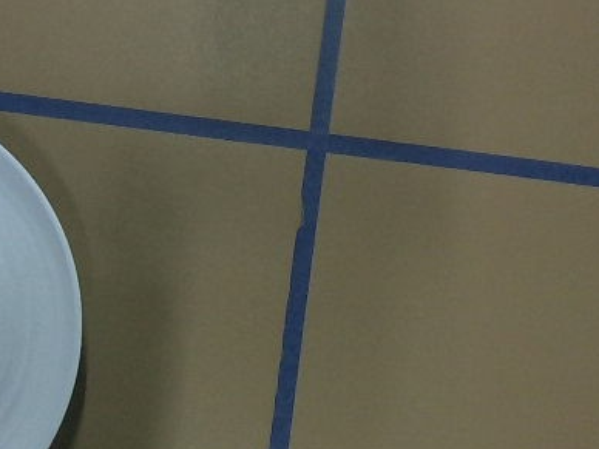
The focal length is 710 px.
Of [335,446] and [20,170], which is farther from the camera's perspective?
[335,446]

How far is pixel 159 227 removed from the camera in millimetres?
360

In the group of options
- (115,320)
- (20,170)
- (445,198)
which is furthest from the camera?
(445,198)

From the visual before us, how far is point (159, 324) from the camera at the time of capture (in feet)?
1.162

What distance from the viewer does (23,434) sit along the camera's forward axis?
12.82 inches

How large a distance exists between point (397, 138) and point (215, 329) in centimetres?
13.6

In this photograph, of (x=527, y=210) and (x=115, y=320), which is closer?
(x=115, y=320)

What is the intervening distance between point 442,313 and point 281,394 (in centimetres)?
9.1

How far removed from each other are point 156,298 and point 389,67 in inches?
6.68

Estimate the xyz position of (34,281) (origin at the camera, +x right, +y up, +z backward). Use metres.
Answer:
(-0.130, -0.028, -0.339)

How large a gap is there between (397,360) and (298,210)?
0.299 feet

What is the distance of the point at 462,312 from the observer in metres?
0.372

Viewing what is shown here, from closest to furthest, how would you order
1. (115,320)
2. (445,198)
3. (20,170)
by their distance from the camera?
(20,170)
(115,320)
(445,198)

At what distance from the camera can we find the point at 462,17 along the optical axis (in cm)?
38.9

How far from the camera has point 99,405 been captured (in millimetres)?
346

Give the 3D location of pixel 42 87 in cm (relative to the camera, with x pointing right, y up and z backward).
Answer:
(-13.2, 7.1, -36.1)

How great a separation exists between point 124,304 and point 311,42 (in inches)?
6.55

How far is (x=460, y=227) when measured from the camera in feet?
1.236

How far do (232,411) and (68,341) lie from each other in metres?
0.089

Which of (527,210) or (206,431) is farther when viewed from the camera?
(527,210)

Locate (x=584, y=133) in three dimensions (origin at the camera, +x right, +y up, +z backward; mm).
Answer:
(146, 46, -389)

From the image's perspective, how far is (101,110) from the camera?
0.363 meters

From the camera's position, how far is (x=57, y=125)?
360mm
